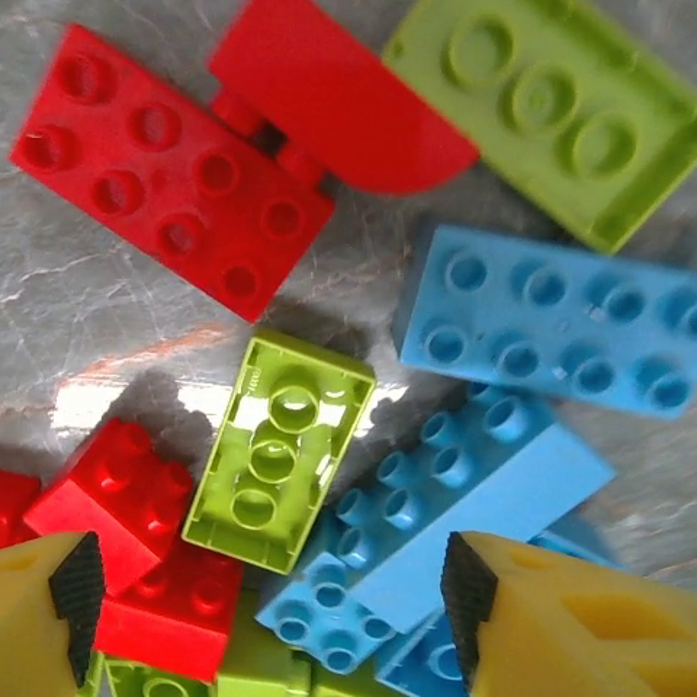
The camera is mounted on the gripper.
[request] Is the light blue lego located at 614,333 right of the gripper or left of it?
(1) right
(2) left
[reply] (1)
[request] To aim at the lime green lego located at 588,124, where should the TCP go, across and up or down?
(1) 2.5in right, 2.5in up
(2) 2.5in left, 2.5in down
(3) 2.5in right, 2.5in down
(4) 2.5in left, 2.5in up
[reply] (1)
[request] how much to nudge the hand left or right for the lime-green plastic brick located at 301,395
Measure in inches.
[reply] 0.3in right
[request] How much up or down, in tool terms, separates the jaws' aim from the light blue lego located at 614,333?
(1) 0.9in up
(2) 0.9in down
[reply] (1)
